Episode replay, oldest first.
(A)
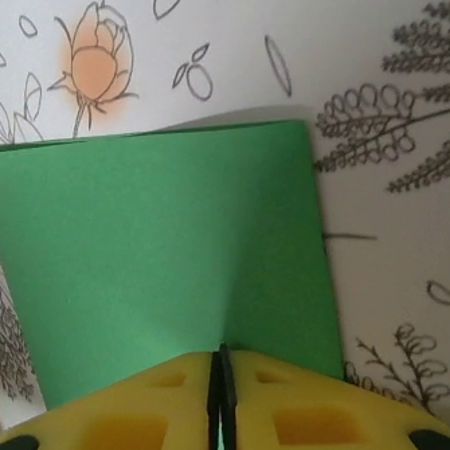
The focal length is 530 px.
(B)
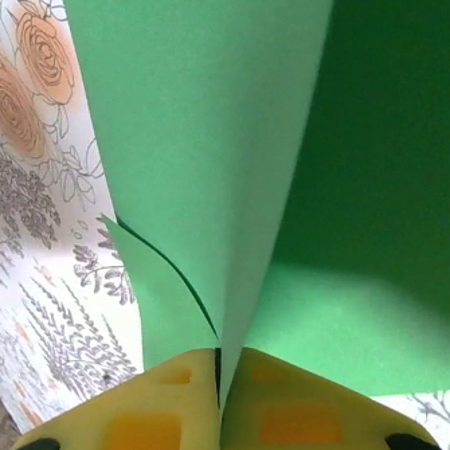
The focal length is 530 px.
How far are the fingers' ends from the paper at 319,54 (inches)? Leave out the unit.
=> 2.3
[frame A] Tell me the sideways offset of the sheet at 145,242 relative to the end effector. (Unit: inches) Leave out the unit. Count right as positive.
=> -0.6
